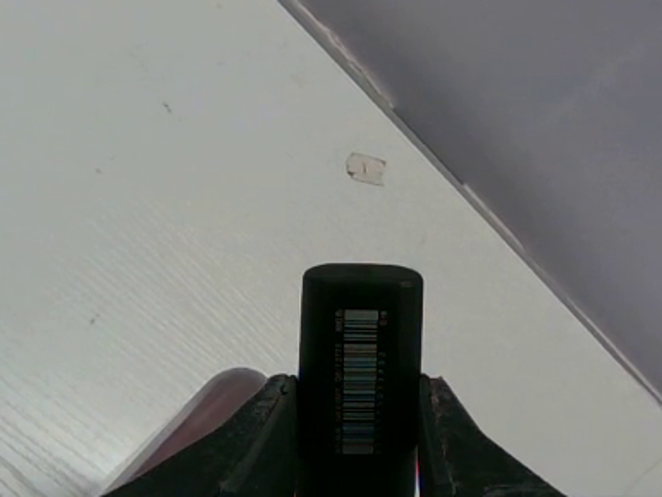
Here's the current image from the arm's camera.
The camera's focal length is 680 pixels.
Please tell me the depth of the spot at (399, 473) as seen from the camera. The spot at (399, 473) sits about 13.9 cm away.
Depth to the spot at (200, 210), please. It's roughly 34.8 cm from the lens.
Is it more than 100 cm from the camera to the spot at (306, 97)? No.
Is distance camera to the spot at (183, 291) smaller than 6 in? No.
